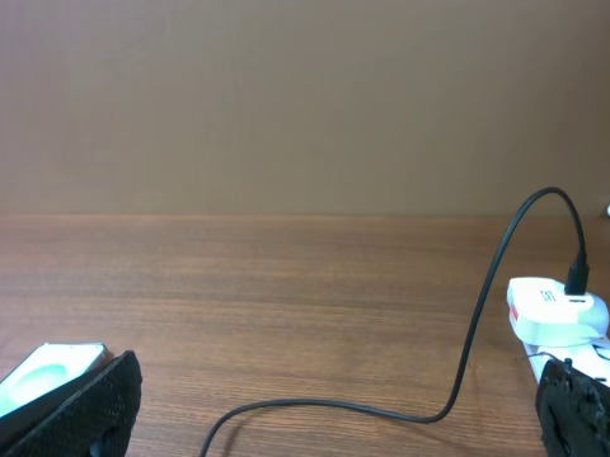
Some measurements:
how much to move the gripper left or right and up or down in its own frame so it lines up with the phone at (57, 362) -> Left 0.250 m and down 0.186 m.
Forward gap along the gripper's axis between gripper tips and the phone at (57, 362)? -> 0.204 m.
